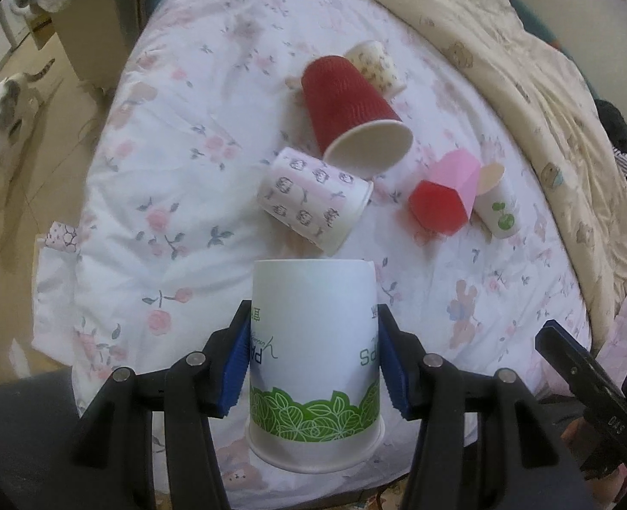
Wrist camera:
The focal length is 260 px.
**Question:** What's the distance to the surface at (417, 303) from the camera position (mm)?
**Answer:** 249 millimetres.

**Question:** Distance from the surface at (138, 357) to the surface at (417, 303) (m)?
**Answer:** 0.254 metres.

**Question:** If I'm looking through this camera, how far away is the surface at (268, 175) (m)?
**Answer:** 0.178 metres.

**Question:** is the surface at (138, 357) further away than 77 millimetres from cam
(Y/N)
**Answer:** Y.

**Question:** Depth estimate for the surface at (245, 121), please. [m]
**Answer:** 0.234 metres.

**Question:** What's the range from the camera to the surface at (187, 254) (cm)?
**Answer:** 19.8 centimetres.

